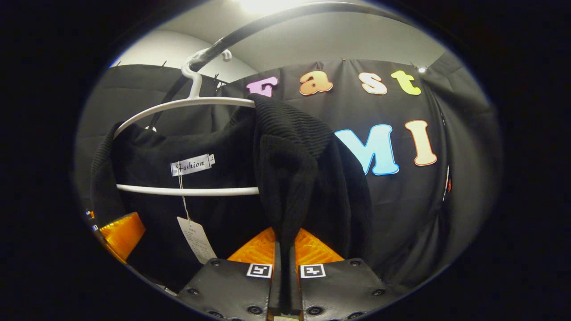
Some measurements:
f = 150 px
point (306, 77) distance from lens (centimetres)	87.6
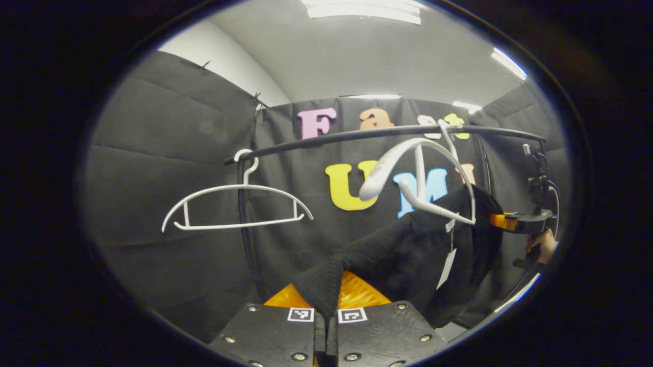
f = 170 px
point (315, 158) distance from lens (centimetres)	105.4
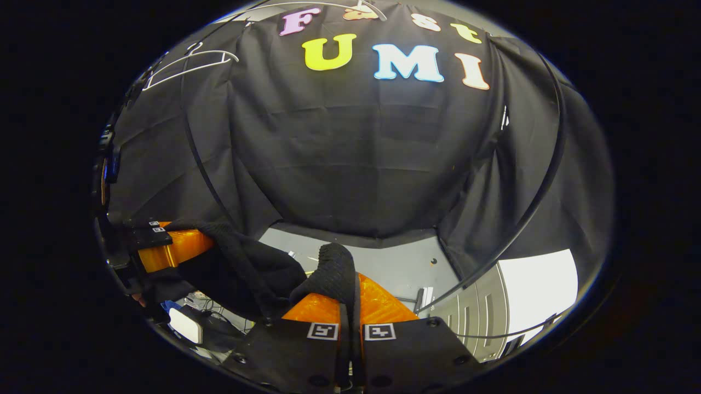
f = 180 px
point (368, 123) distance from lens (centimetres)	73.6
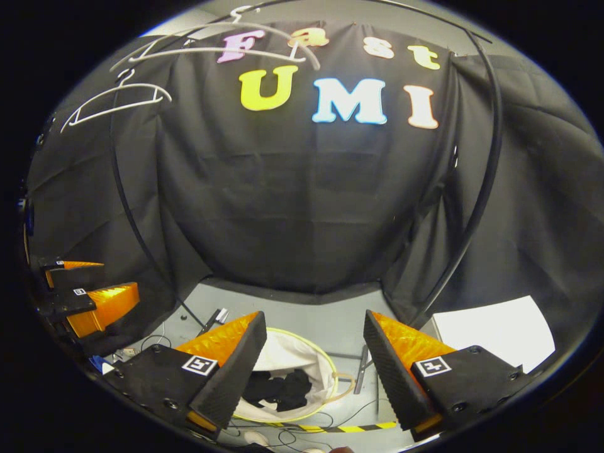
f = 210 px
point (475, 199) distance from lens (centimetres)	61.5
